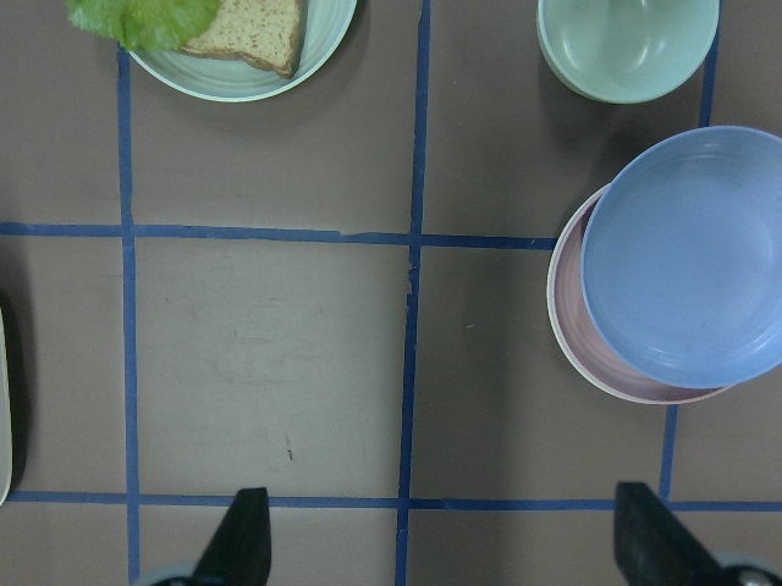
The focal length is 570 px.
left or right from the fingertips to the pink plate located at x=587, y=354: right
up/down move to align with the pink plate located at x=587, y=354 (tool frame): 1.2 inches down
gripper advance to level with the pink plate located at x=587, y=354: 13.0 inches
